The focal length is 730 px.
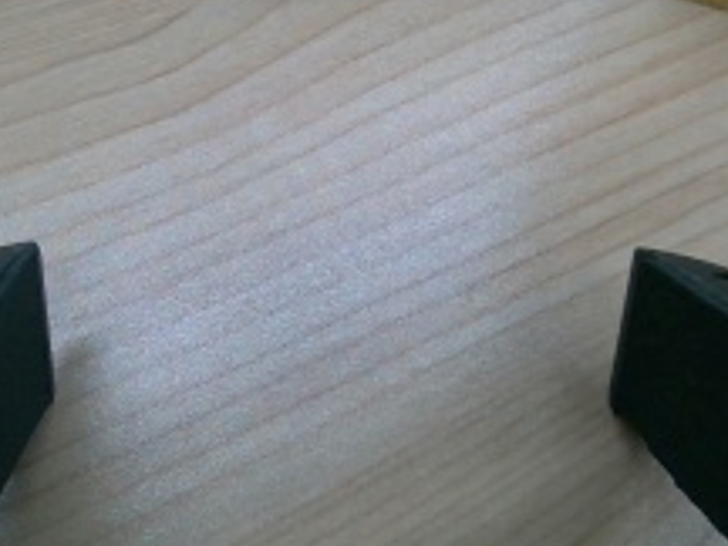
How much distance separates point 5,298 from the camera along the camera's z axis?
0.240 ft

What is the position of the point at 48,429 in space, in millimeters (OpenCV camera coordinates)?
(-43, 21, 95)

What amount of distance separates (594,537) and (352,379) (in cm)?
3.7

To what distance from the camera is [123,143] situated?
117mm

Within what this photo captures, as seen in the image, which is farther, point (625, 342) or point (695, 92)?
point (695, 92)

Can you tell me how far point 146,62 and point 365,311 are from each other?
60mm

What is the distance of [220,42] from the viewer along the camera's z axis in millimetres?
129

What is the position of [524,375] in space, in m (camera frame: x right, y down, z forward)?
(0.022, 0.014, 0.108)

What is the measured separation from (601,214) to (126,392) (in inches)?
3.10

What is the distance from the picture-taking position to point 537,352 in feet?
0.362

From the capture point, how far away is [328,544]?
94mm

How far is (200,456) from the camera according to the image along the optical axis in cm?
9.7

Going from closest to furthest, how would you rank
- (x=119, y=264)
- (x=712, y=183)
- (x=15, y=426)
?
(x=15, y=426) < (x=119, y=264) < (x=712, y=183)

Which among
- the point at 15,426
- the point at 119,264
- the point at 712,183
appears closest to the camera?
the point at 15,426

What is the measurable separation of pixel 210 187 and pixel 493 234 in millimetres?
45

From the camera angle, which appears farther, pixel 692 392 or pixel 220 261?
pixel 220 261

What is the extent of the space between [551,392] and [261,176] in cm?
5.4

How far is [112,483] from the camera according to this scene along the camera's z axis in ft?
0.307

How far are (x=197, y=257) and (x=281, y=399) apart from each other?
2.5cm

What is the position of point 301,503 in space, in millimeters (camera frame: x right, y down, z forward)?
(-8, 30, 96)

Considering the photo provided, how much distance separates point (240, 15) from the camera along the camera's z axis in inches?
5.23

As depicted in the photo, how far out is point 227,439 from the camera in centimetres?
9.8

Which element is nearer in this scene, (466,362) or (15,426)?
(15,426)
